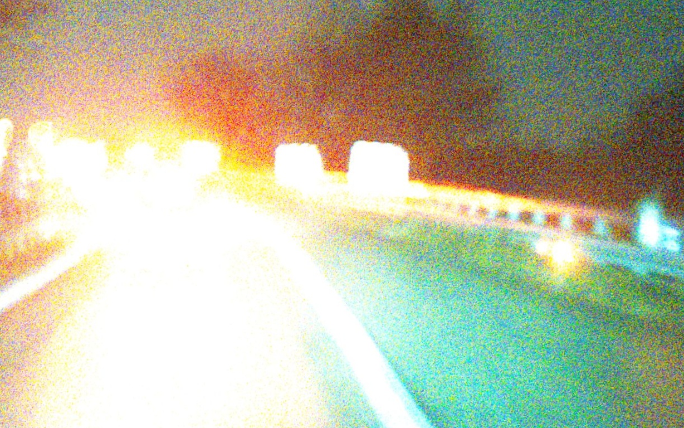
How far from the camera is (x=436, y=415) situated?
20.1 ft

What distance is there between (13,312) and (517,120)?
104ft

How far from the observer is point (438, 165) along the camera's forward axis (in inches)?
1236

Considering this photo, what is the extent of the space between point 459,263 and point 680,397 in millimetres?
8701

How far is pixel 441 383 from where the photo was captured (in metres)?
6.93

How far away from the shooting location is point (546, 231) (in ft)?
51.8

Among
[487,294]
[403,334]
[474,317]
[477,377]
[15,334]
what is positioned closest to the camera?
[477,377]

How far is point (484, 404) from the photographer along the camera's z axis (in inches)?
257

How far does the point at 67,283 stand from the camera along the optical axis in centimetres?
1257

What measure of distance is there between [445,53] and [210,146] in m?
20.5

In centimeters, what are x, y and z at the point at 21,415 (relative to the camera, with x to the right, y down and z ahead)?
(-211, 127, 585)

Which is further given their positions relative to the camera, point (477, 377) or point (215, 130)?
point (215, 130)

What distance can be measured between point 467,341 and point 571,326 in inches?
62.9

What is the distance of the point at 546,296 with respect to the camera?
11.9 metres

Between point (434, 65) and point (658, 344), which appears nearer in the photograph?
point (658, 344)

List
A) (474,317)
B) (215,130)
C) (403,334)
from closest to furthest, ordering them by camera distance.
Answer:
(403,334) → (474,317) → (215,130)

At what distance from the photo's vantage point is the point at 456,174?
103 ft

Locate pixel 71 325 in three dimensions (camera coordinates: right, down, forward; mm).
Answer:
(-2816, 1103, 9248)

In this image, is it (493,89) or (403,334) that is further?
(493,89)

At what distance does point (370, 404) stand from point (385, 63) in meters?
25.5

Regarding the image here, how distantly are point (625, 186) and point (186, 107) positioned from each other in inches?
1764

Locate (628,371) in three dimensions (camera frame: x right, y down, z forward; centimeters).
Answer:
(233, 122, 753)

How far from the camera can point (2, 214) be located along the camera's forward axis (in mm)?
16710
